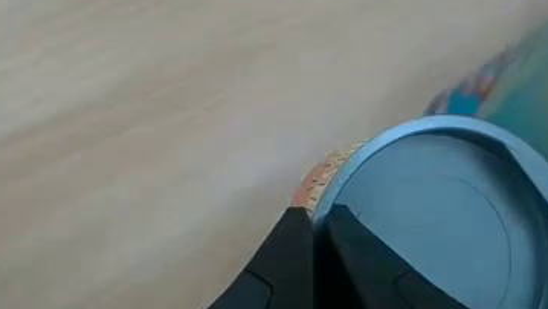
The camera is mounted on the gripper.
Operator: Find the distance between the point at (286, 165) and the camera.
[a] 10.9cm
[b] 16.5cm
[c] 38.1cm
[d] 25.1cm
Robot: b
Operator: Find the distance between the point at (0, 234) and the camera.
[a] 13.6cm
[b] 20.2cm
Robot: a
Operator: Find the distance between the point at (183, 158) and the camera.
[a] 15.7cm
[b] 25.4cm
Robot: a
Operator: Find the distance between the point at (156, 263) and the camera.
[a] 14.5cm
[b] 34.2cm
[c] 22.2cm
Robot: a
Operator: Find the distance between the point at (2, 227) and the camera.
[a] 13.7cm
[b] 25.1cm
Robot: a
